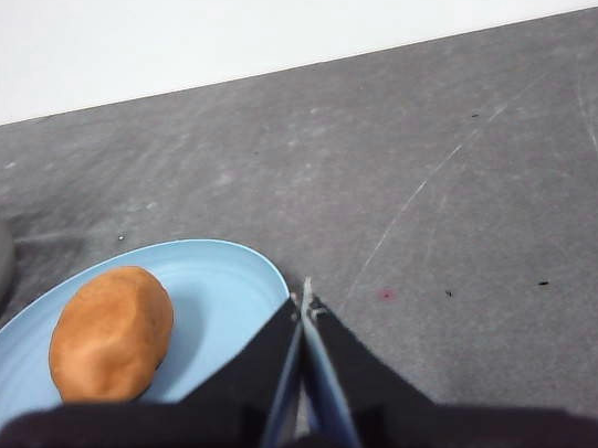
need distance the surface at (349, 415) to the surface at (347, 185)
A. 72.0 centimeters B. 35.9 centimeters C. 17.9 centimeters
B.
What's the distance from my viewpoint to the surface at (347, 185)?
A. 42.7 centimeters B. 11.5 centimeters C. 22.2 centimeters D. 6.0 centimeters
A.
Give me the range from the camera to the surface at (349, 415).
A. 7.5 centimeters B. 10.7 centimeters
A.
